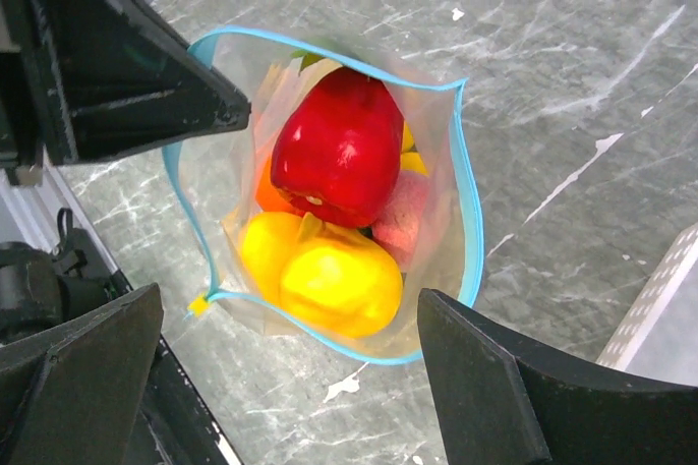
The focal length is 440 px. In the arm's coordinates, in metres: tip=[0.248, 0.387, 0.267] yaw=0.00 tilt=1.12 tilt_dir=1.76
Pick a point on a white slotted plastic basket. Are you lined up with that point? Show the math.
White slotted plastic basket: pixel (669, 345)
Spot straight below the gripper: (372, 313)
Offset right in the picture ≈ 0.181 m
Offset up in the picture ≈ -0.020 m
Picture right, in the arm's axes = (cos(yaw), sin(yaw)) = (cos(0.00), sin(0.00)) = (1.000, 0.000)
Picture up, in the arm's axes = (-sin(yaw), cos(yaw)) = (0.000, 1.000)
Move = offset right * picture right + offset up * picture up = 0.181 * (1.000, 0.000) + (-0.020) * (0.000, 1.000) = (0.181, -0.020) m
Goal = tip + move = (0.248, 0.387) + (0.181, -0.020) = (0.429, 0.367) m
Length of the move = sqrt(0.181^2 + (-0.020)^2) = 0.182 m
Lined up (within 0.02 m)? 0.182 >= 0.02, so no
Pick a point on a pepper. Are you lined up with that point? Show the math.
Pepper: pixel (336, 152)
Spot straight below the gripper: (372, 313)
Offset right in the picture ≈ -0.003 m
Offset up in the picture ≈ 0.078 m
Picture right, in the arm's axes = (cos(yaw), sin(yaw)) = (cos(0.00), sin(0.00)) = (1.000, 0.000)
Picture up, in the arm's axes = (-sin(yaw), cos(yaw)) = (0.000, 1.000)
Move = offset right * picture right + offset up * picture up = -0.003 * (1.000, 0.000) + 0.078 * (0.000, 1.000) = (-0.003, 0.078) m
Goal = tip + move = (0.248, 0.387) + (-0.003, 0.078) = (0.245, 0.465) m
Length of the move = sqrt((-0.003)^2 + 0.078^2) = 0.078 m
Lined up (within 0.02 m)? 0.078 >= 0.02, so no
